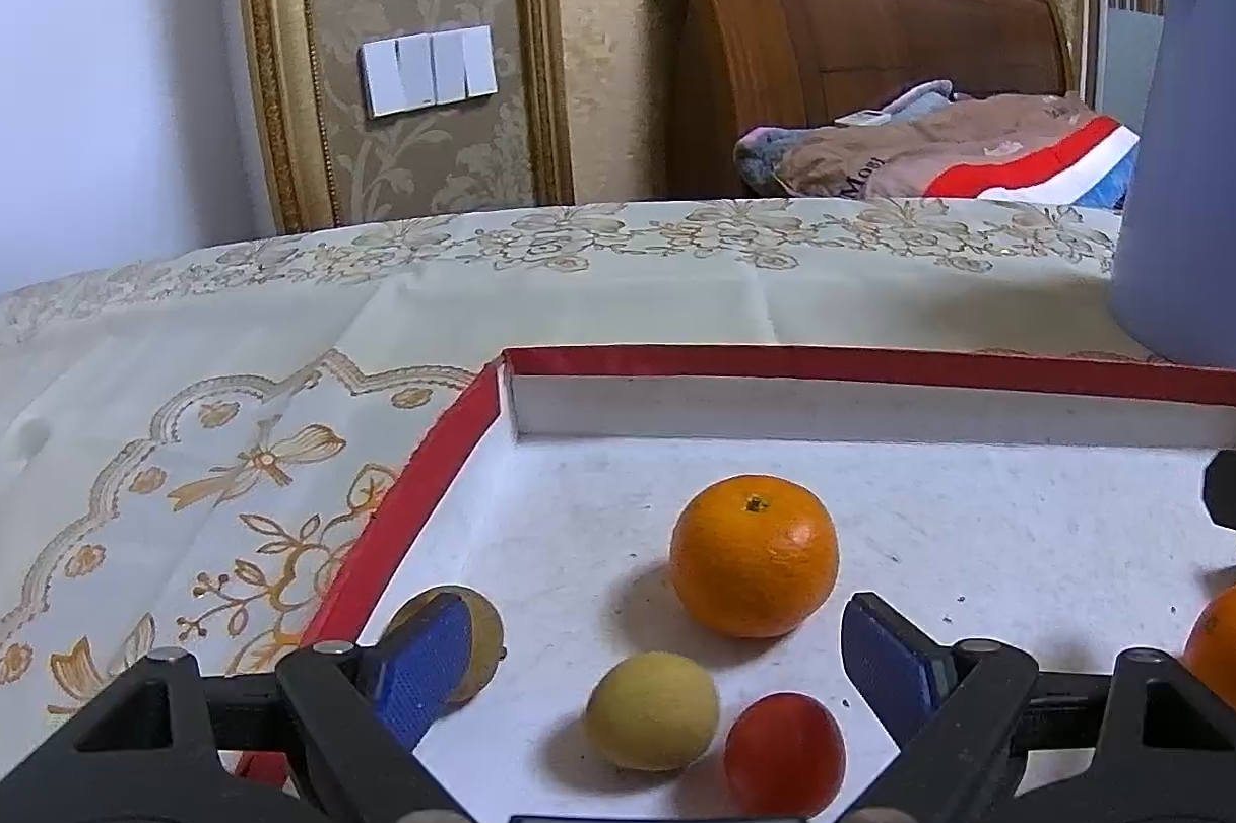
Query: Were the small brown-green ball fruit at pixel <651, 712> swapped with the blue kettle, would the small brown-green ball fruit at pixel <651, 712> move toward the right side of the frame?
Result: yes
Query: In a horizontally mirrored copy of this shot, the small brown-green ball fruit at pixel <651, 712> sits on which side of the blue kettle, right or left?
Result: right
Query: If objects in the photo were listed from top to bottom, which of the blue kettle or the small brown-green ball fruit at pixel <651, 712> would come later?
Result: the small brown-green ball fruit
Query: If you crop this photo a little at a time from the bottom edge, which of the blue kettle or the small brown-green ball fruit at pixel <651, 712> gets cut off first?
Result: the small brown-green ball fruit
